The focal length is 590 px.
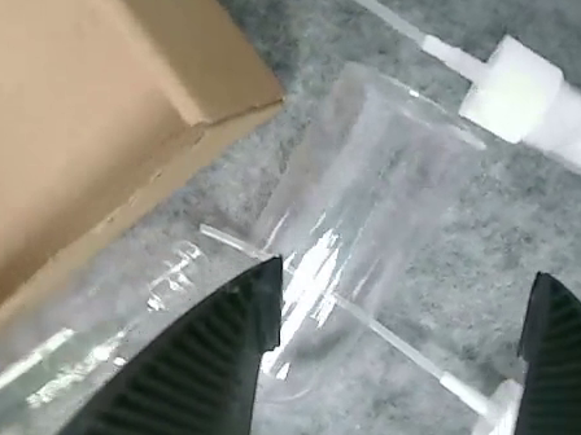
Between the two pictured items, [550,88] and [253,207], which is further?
[253,207]

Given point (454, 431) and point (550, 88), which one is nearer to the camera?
point (550, 88)

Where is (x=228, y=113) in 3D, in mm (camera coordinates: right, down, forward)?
(-14, -23, 131)

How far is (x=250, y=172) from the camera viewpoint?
0.19 m

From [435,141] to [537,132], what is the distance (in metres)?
0.03

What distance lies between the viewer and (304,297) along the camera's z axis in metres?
0.20

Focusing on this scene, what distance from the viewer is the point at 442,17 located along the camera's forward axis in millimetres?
153

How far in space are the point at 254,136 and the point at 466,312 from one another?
8.7 cm

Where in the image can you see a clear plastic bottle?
(361, 185)

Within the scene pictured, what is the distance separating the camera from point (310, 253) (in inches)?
7.63

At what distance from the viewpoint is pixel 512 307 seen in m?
0.18

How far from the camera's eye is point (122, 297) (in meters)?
0.23

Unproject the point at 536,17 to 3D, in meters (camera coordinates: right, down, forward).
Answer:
(0.063, -0.051, 0.145)

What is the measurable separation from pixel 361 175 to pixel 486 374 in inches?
3.04

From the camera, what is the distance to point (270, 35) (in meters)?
0.17

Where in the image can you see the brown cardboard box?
[51, 71]

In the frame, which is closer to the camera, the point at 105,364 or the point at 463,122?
the point at 463,122

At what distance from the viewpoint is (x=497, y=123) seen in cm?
13.8

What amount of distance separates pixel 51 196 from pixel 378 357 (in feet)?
0.42
